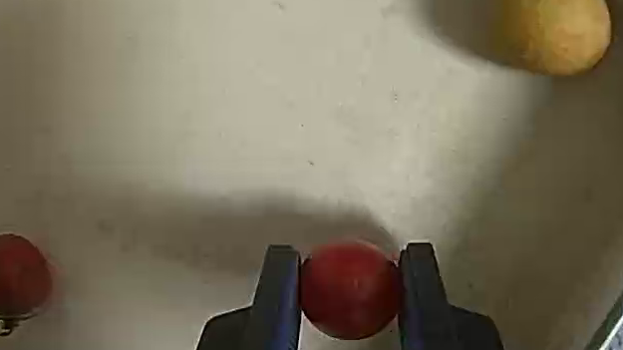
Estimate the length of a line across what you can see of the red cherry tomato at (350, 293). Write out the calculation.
Physical span ≈ 1.9 cm
Endpoints: (350, 241), (350, 340)
Span in the image = 340 - 241 = 99 px
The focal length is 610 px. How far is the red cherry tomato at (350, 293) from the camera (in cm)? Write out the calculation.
Depth = focal length × physical span / span in the image = 610 × 1.9 / 99 = 11.7 cm
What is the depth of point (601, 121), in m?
0.131
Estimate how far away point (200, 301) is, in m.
0.145
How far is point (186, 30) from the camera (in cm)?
16.2
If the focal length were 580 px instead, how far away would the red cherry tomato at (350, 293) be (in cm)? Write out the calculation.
Depth = focal length × physical span / span in the image = 580 × 1.9 / 99 = 11.1 cm
